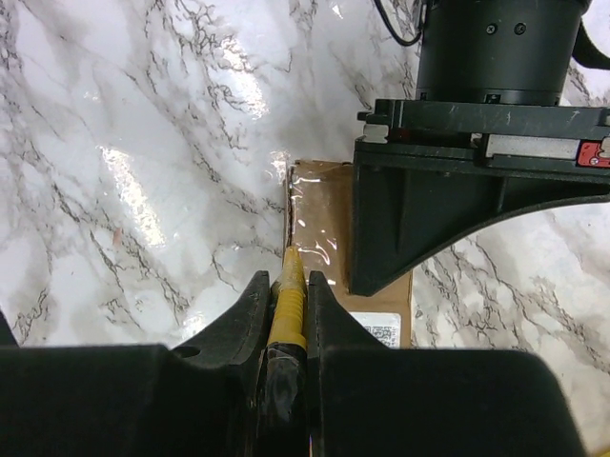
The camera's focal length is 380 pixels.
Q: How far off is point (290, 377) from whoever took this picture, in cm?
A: 8.1 cm
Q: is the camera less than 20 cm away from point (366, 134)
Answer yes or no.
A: yes
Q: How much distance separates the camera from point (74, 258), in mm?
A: 262 mm
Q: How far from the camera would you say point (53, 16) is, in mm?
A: 256 mm
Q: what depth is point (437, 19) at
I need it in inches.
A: 5.6 in
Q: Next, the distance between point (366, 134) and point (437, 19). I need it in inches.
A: 2.1 in
